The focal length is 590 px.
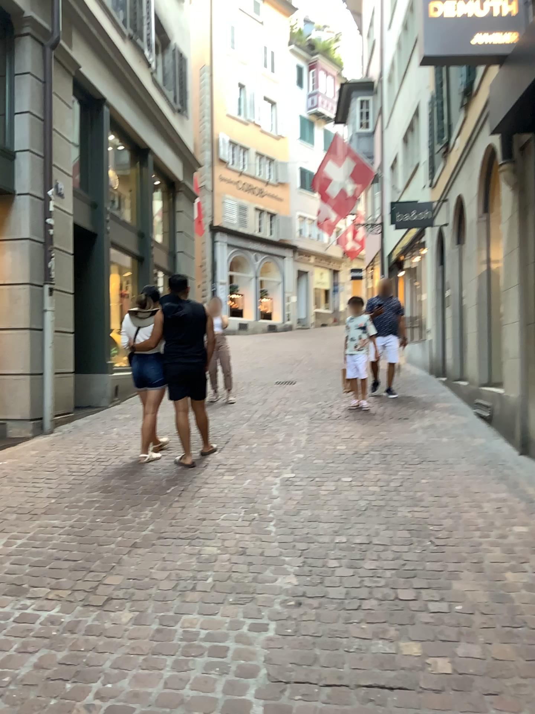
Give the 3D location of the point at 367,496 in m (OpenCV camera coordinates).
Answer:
(0.69, 1.00, 4.04)

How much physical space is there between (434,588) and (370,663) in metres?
0.67

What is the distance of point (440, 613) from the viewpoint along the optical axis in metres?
2.50

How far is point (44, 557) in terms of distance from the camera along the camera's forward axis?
3.15 meters

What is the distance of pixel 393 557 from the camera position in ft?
10.0

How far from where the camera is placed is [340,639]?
2.34m

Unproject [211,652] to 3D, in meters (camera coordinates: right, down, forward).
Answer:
(-0.21, 1.16, 2.26)

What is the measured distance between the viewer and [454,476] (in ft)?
14.5

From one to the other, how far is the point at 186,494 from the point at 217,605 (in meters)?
1.63

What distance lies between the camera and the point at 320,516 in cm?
369

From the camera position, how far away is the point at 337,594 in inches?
106

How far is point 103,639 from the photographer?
2371 mm

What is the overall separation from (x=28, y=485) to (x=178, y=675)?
8.85 ft

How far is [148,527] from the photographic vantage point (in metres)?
3.56

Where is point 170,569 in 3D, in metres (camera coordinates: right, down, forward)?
(-0.48, 1.10, 2.98)
